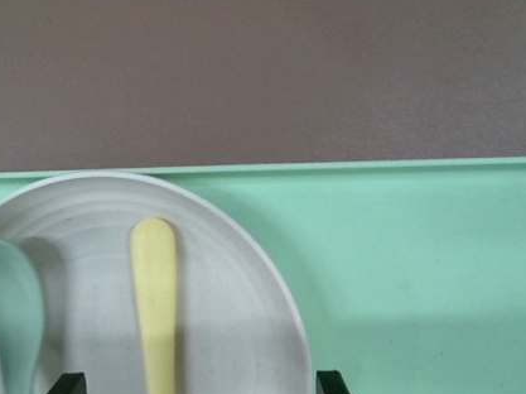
Q1. Out of the plate at (245, 321) and the spoon at (5, 316), which is closer to where the gripper's fingertips are?
A1. the plate

Q2. To reach the fork at (157, 335), does the plate at (245, 321) need to go left or right, judging by the image?
A2. left

